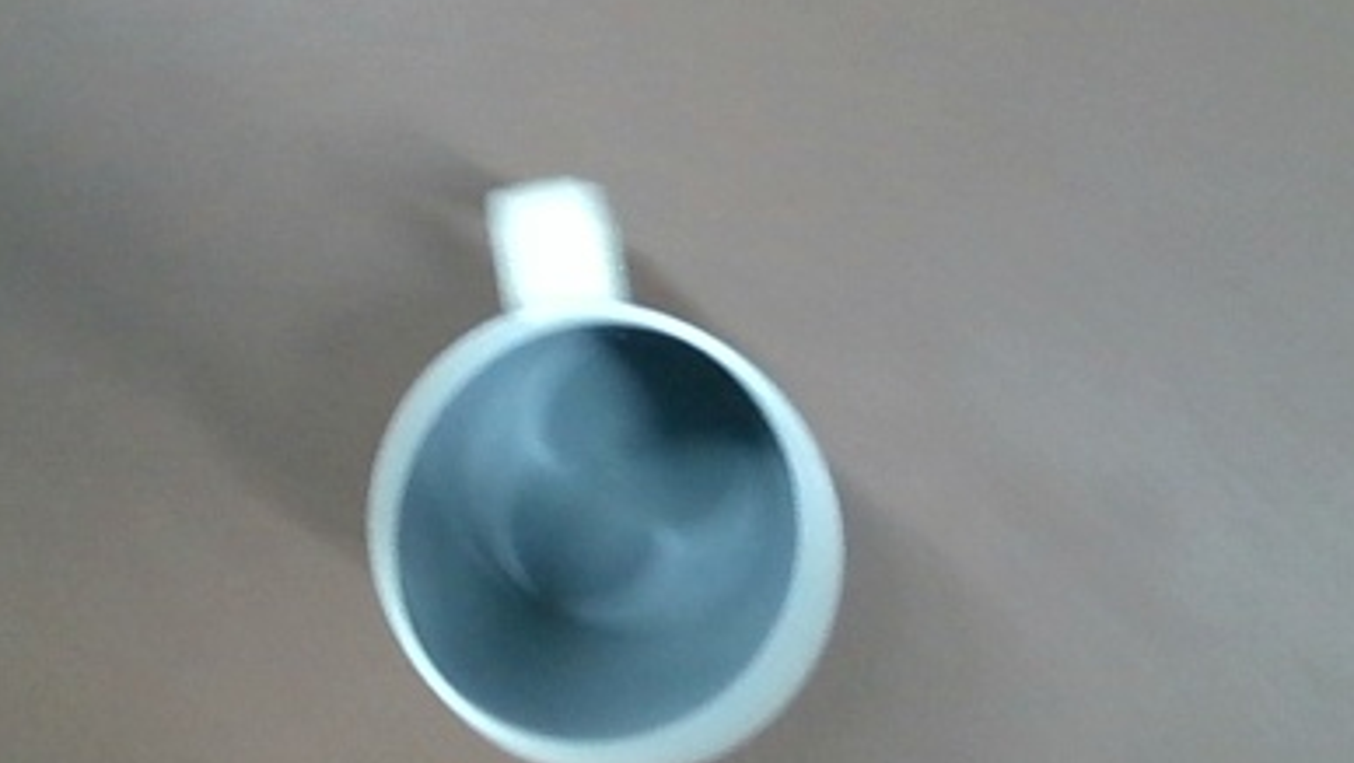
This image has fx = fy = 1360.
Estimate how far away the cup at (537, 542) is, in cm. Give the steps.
Actual span ~ 10.4 cm
Edges: (409, 658), (742, 358)
Apparent span = sqrt((742 - 409)**2 + (658 - 358)**2) = 448 px
Depth = focal length * actual span / apparent span = 1360 * 10.4 / 448 = 31.6 cm
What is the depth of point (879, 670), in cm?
33.0
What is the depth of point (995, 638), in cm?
32.8
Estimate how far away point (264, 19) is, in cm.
34.5
